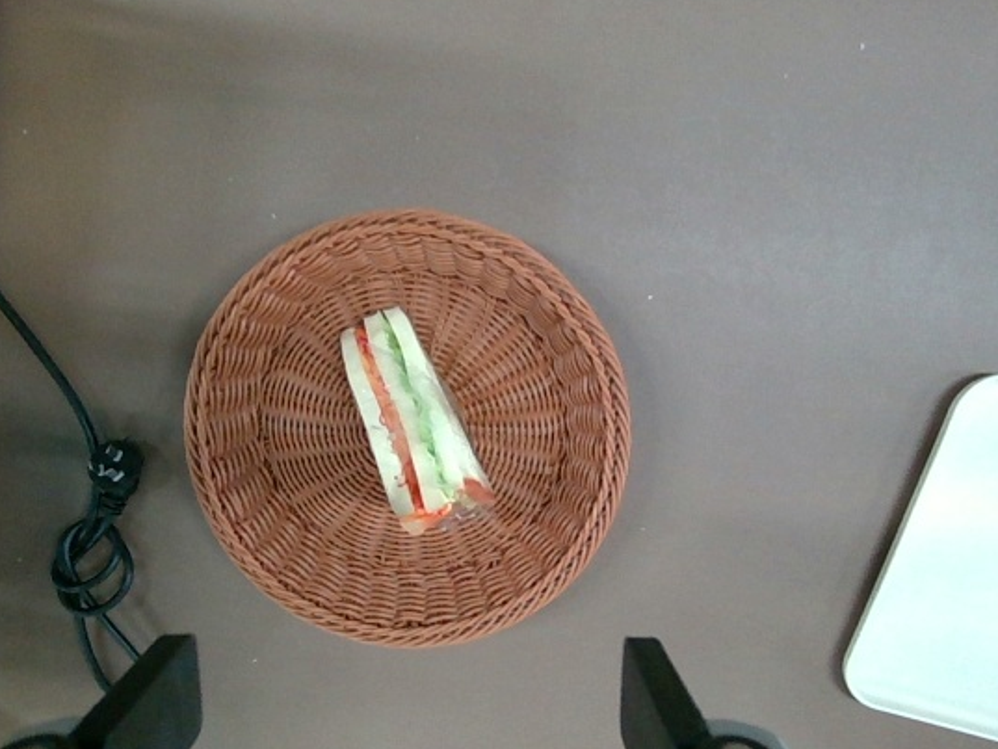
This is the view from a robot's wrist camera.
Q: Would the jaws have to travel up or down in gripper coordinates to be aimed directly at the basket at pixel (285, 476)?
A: down
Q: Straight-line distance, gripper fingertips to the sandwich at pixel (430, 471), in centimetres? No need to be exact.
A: 26 cm
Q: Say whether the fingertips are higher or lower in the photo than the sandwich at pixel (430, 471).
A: lower
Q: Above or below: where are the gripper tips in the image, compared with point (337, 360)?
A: below
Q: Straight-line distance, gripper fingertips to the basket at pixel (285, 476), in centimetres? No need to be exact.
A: 38 cm
